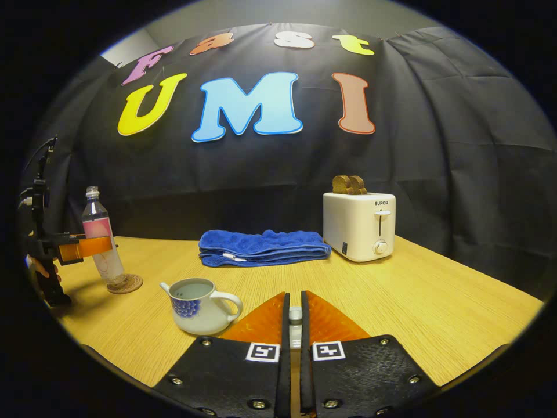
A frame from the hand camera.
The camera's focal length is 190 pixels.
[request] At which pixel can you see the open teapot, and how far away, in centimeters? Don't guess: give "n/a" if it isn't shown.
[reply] <199, 305>, 16.0 centimeters
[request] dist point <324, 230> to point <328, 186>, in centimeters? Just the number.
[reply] 16.8
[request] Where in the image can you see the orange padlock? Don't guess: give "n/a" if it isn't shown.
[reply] n/a
